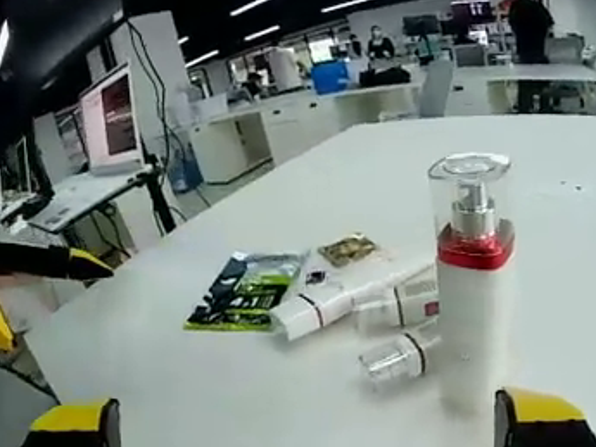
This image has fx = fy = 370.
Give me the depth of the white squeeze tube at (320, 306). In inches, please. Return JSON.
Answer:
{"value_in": 12.9}
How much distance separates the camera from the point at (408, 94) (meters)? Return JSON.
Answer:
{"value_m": 2.645}
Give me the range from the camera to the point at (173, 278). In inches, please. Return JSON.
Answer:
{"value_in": 20.8}
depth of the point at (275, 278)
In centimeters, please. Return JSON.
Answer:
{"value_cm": 44.2}
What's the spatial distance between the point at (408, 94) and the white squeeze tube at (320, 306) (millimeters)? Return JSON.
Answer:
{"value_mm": 2698}
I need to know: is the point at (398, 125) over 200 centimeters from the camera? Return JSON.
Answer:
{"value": false}
